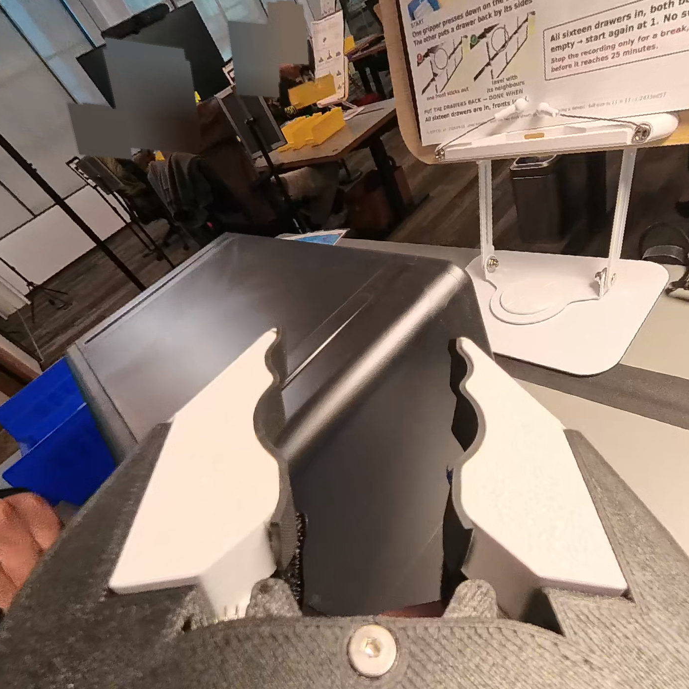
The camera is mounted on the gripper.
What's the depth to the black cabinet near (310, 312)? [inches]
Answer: 7.9 inches
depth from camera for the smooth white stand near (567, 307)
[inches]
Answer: 16.0 inches
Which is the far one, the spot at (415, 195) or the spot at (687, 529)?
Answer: the spot at (415, 195)
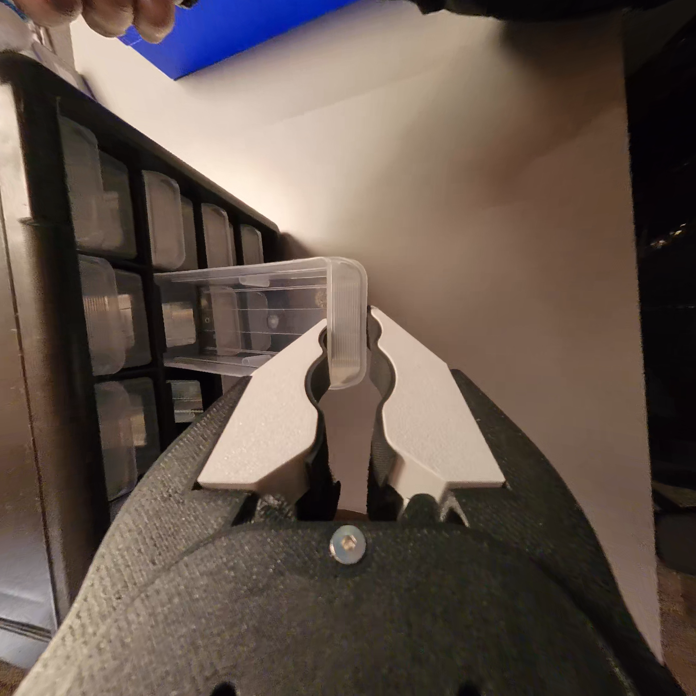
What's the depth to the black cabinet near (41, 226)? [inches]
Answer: 4.5 inches
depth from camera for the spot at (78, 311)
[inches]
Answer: 4.9 inches
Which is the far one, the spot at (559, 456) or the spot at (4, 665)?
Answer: the spot at (4, 665)
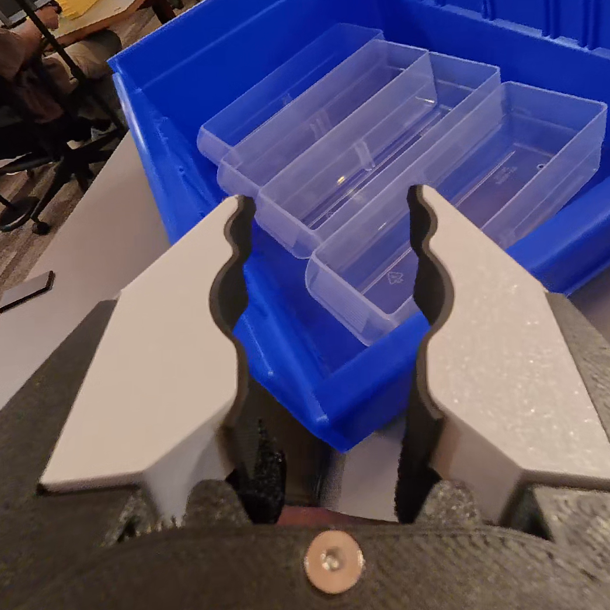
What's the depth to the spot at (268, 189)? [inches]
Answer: 10.3 inches
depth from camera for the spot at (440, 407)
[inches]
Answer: 2.9 inches
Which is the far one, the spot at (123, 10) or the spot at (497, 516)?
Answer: the spot at (123, 10)
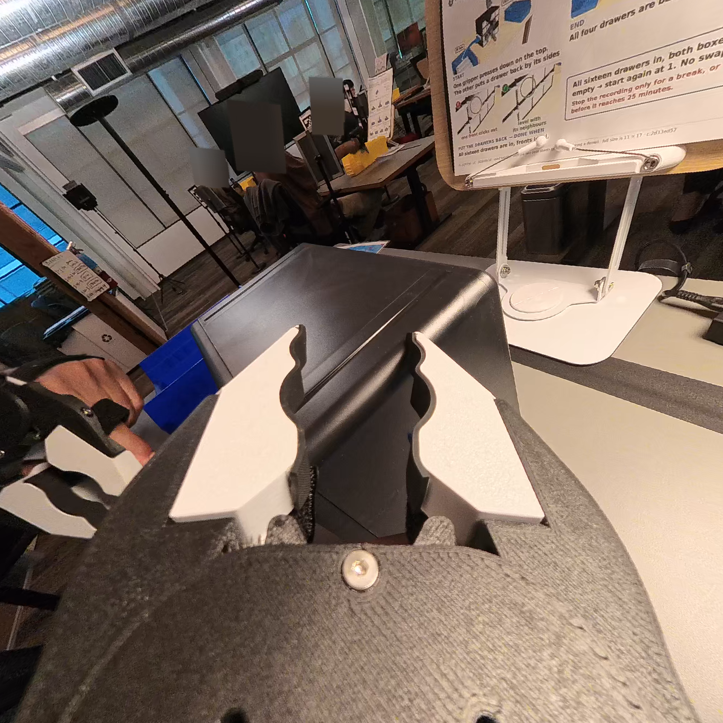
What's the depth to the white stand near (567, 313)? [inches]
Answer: 15.3 inches
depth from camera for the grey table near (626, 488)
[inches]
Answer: 9.8 inches
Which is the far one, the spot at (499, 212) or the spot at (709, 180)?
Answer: the spot at (709, 180)
